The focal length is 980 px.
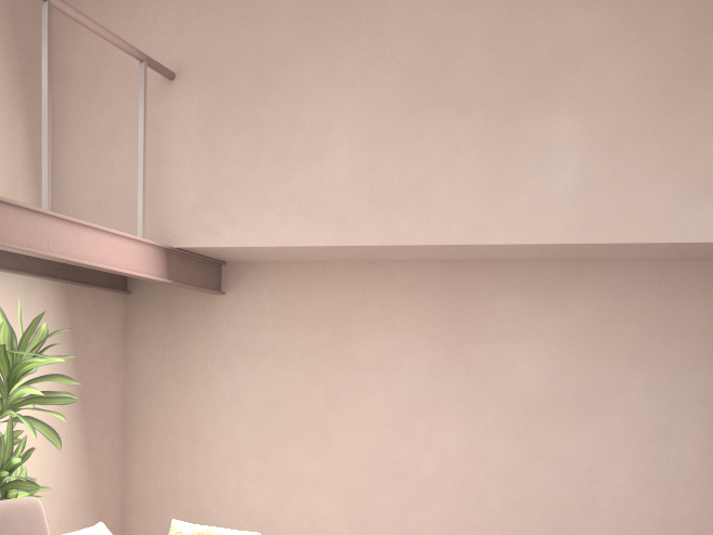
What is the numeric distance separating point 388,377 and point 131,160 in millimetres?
1976

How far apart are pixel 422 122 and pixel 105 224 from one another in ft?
6.45

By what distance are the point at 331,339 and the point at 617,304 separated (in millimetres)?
1723

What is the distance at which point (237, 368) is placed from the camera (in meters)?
6.38

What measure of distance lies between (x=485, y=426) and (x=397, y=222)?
53.1 inches

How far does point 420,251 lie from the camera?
5.67 meters

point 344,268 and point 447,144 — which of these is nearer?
point 447,144

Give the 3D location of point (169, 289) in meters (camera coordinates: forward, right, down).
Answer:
(6.59, -1.23, 0.15)

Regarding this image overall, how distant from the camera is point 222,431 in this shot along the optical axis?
250 inches

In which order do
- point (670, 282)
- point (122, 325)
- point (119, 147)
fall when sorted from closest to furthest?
point (670, 282) → point (119, 147) → point (122, 325)

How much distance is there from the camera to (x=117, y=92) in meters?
6.06

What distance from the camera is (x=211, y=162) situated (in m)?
5.82

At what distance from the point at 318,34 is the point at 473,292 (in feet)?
5.45

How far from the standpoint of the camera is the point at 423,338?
238 inches

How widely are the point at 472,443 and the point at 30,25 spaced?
3502mm

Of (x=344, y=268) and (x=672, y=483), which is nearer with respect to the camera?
(x=672, y=483)

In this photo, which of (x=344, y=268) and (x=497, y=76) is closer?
(x=497, y=76)

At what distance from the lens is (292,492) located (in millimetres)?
6166

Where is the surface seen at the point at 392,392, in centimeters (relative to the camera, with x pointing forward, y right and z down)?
(605, 22, 76)

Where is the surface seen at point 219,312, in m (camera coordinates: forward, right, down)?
(6.46, -0.89, 0.29)

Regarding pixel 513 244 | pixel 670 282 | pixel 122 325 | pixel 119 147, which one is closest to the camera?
pixel 513 244

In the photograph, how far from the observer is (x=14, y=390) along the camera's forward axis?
173 inches

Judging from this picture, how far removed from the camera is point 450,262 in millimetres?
6040
